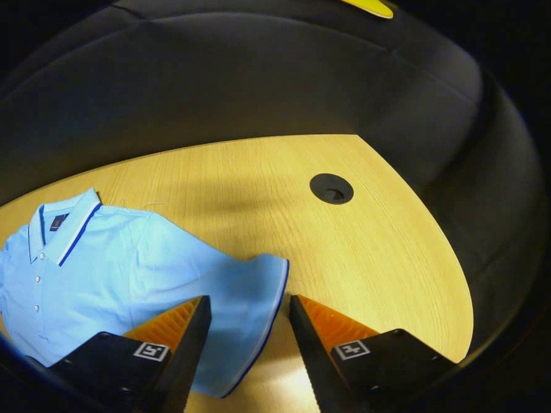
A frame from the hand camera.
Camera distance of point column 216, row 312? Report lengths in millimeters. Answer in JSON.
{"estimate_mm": 126}

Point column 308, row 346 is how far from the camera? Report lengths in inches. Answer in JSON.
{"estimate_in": 3.4}

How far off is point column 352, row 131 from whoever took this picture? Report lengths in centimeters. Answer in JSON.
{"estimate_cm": 31.8}

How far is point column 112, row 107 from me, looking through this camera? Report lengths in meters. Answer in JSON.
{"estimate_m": 0.147}

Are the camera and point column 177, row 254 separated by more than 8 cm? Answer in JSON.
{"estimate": true}

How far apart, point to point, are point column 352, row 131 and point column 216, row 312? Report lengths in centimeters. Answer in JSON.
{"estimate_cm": 36.0}

